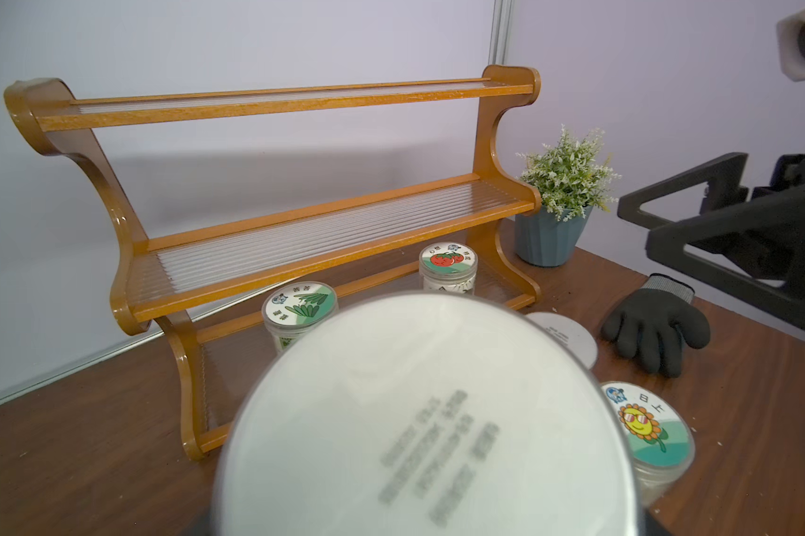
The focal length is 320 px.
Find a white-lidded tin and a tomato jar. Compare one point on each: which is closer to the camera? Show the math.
White-lidded tin: at (659, 437), depth ≈ 26.1 cm
Tomato jar: at (446, 258), depth ≈ 44.3 cm
Compare the depths: 26.1 < 44.3
Answer: white-lidded tin
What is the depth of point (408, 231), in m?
0.39
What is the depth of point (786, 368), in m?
0.43
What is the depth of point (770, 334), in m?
0.48
